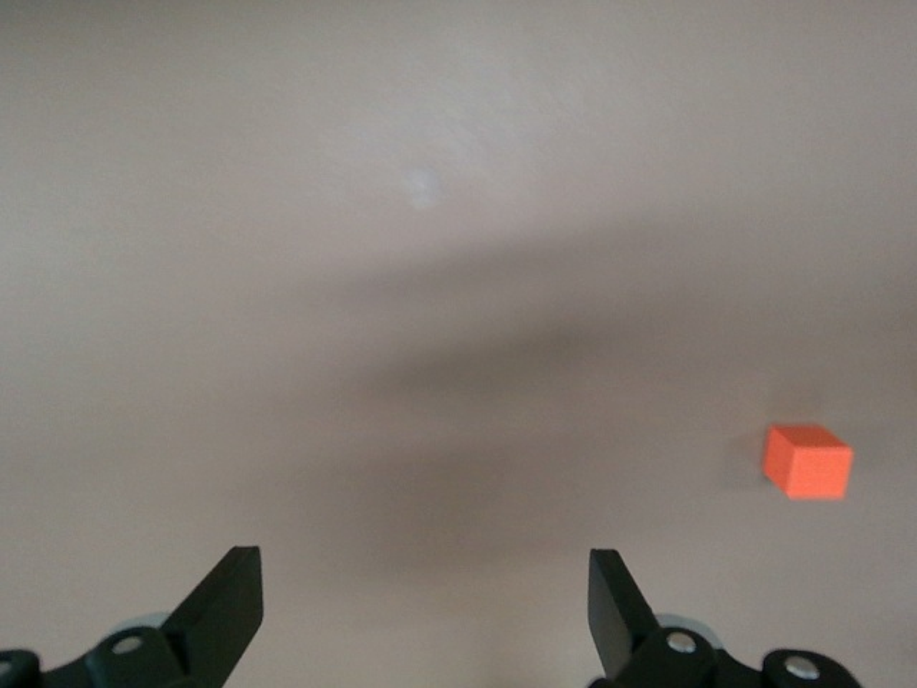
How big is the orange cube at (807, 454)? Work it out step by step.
Actual span ≈ 6.8 cm
Edge pixels: (807, 424), (807, 499)
Apparent span = 499 - 424 = 75 px
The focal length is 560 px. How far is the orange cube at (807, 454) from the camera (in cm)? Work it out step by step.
Distance = focal length * actual span / apparent span = 560 * 6.8 / 75 = 50.8 cm
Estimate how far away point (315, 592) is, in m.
0.60
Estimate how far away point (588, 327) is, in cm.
50.0
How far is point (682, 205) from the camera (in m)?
0.47
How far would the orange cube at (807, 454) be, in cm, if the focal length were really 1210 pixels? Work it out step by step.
Distance = focal length * actual span / apparent span = 1210 * 6.8 / 75 = 109.7 cm
